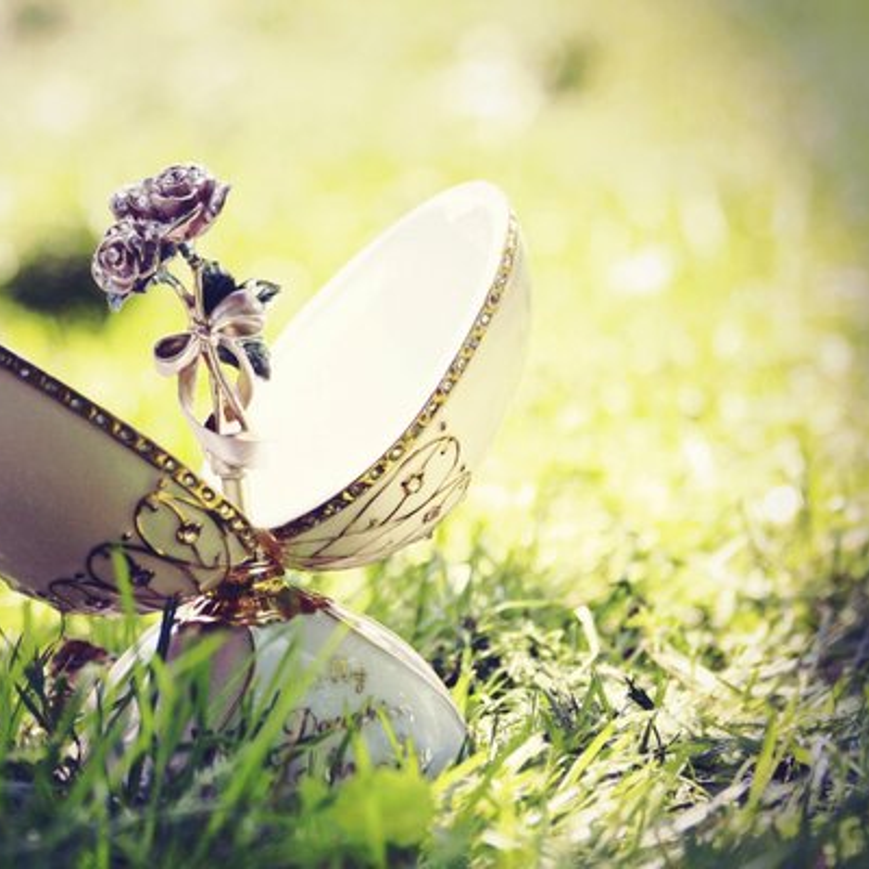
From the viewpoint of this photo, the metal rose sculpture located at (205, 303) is 541 mm away.
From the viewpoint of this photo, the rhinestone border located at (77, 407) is 515 mm away.
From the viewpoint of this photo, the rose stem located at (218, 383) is 542 mm away.
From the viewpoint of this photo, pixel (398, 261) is 622 mm away.
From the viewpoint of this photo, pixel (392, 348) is 613 mm away.
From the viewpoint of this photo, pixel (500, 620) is 675 mm away.
